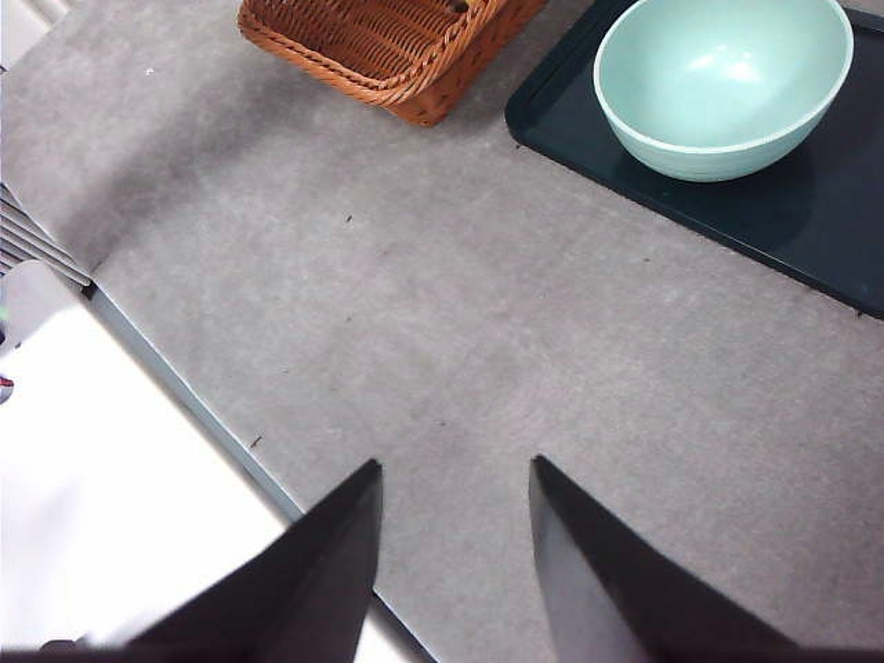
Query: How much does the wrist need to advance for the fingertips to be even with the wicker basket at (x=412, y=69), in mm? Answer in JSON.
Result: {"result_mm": 295}
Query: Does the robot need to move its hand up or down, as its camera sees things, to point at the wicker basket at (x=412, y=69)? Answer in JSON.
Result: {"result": "up"}
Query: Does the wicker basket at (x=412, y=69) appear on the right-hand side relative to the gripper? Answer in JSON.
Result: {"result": false}
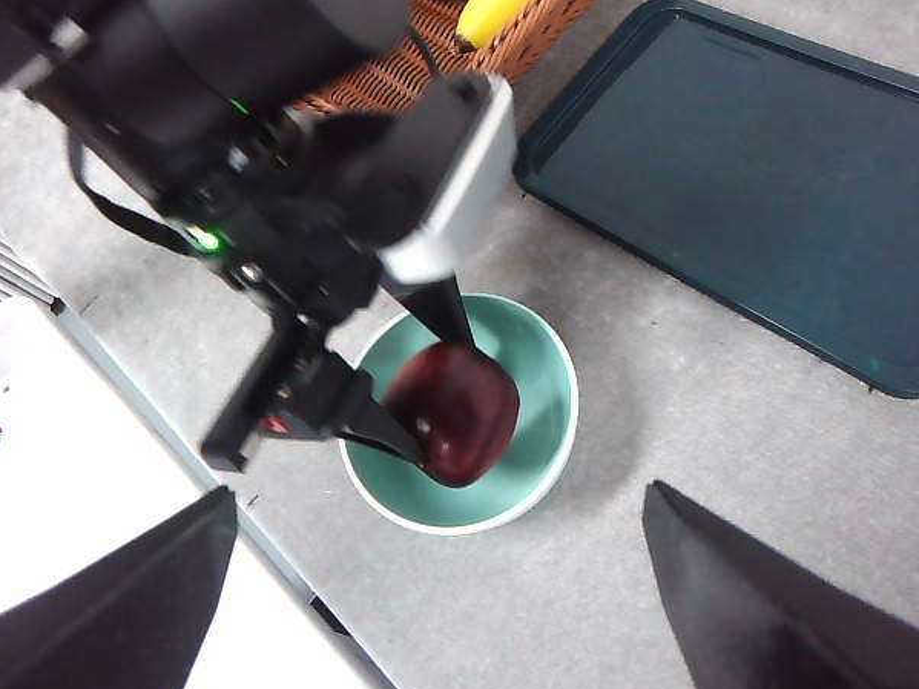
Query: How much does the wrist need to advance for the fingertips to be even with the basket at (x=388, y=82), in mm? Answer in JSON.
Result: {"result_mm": 425}
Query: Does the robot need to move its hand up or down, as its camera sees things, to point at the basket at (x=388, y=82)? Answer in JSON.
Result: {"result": "up"}
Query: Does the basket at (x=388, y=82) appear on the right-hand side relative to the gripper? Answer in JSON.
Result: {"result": false}
